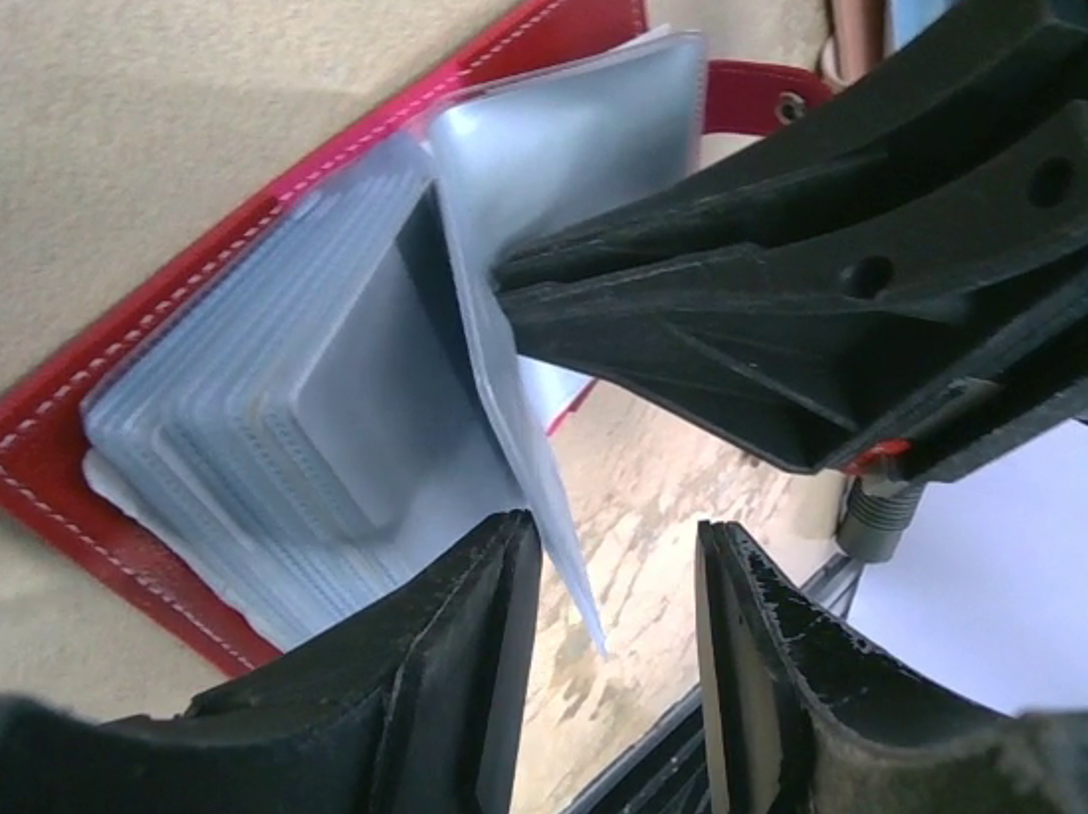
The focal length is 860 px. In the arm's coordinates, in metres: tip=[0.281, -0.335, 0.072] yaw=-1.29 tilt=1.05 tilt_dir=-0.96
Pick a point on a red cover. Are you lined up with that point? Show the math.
Red cover: pixel (20, 450)
Where the gripper would land if lowered straight down: (455, 463)
Offset right in the image: about -0.059 m
Offset up in the image: about 0.031 m
Image right, in the arm's axes = (cos(yaw), sin(yaw)) = (cos(-1.29), sin(-1.29)) = (0.277, -0.961)
Image up, in the arm's axes = (-sin(yaw), cos(yaw)) = (0.961, 0.277)
Move = offset right * image right + offset up * image up = -0.059 * (0.277, -0.961) + 0.031 * (0.961, 0.277) = (0.013, 0.065) m
New position = tip + move = (0.281, -0.335) + (0.013, 0.065) = (0.294, -0.270) m
Length of the move = sqrt(0.013^2 + 0.065^2) = 0.066 m
Lined up (within 0.02 m)? 0.066 >= 0.02, so no
